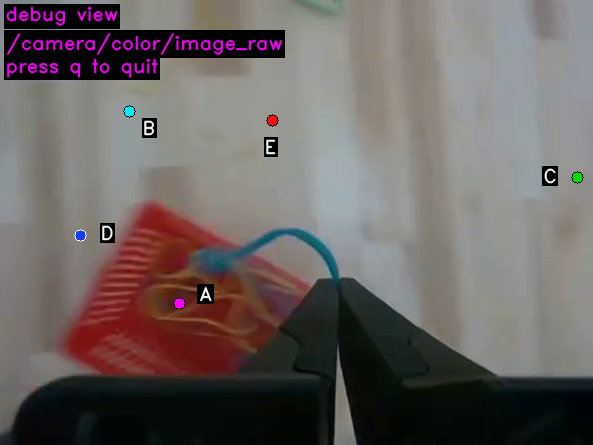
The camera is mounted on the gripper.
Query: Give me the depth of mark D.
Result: 31.2 cm
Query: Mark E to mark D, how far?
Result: 17.8 cm
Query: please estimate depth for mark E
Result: 33.7 cm
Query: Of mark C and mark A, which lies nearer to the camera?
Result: mark A
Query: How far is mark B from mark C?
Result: 40.2 cm
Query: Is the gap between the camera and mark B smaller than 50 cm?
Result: yes
